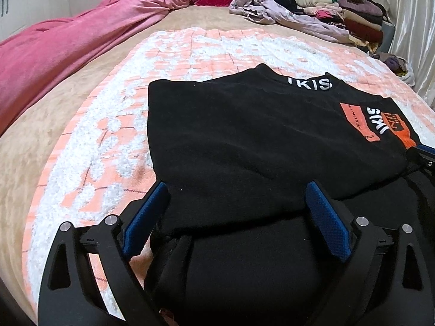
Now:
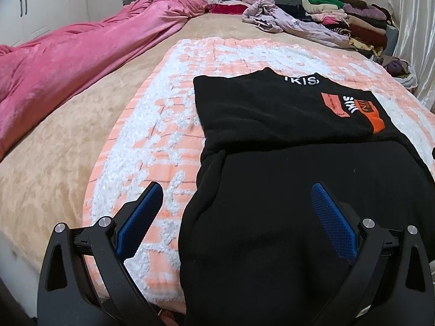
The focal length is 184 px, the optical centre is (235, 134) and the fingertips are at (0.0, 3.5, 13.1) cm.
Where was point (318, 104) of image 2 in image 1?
[342, 123]
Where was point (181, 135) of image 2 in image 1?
[122, 190]
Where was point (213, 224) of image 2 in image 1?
out of view
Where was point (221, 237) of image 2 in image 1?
out of view
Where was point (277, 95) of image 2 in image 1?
[281, 109]
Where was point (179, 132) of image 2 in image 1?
[119, 185]
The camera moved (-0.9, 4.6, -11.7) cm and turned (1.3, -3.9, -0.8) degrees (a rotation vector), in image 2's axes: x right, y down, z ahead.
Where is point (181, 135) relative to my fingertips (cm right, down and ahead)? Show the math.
Same point in image 1: (122, 190)
Lens distortion: too large to triangulate
Estimated depth: about 24.5 cm
Right of the camera: about -7.5 cm
Down from the camera: about 0.2 cm
From the fingertips = (right, down, depth) - fingertips = (-7.5, 0.2, 24.5) - (0.0, 3.5, 13.1) = (-7.5, -3.3, 11.4) cm
Between the fingers? no
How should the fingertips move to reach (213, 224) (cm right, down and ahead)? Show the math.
Same point in image 1: out of view, so can't triangulate
Estimated depth: about 14.8 cm
Right of the camera: about -2.0 cm
Down from the camera: about 8.0 cm
From the fingertips = (right, down, depth) - fingertips = (-2.0, 8.0, 14.8) - (0.0, 3.5, 13.1) = (-2.0, 4.5, 1.7) cm
Between the fingers? no
